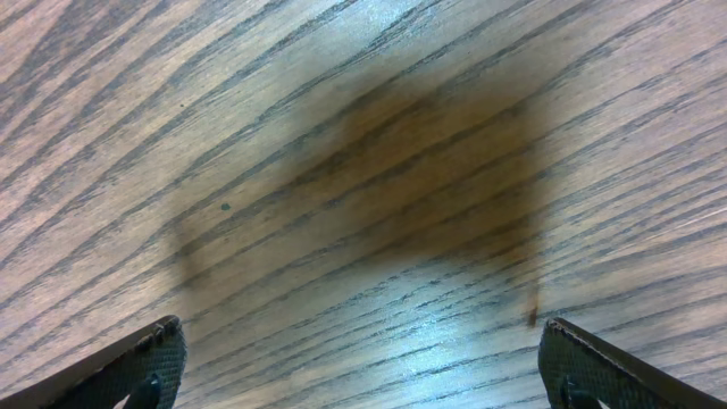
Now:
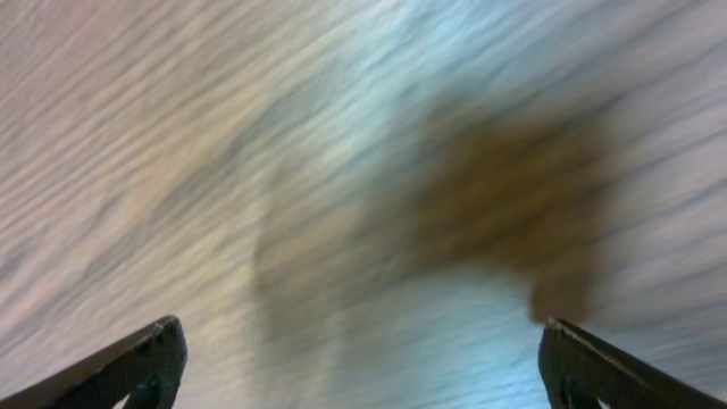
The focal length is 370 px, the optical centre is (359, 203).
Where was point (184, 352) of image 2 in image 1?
on the gripper
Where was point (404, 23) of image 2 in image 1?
out of view
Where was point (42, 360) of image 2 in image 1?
out of view
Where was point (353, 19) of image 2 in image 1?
out of view
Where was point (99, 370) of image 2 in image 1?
on the gripper
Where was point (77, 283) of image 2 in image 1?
out of view
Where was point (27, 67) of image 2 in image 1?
out of view
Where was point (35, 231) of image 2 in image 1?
out of view
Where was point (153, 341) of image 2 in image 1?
on the gripper
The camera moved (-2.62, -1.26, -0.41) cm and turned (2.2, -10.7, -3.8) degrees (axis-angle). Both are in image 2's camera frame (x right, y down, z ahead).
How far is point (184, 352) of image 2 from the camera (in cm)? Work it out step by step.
In image 1: it moves with the camera, so can't triangulate
Depth by eye ≈ 9.6 cm
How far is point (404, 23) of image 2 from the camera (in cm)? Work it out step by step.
In image 1: out of view, so can't triangulate
Depth by eye ≈ 9.3 cm
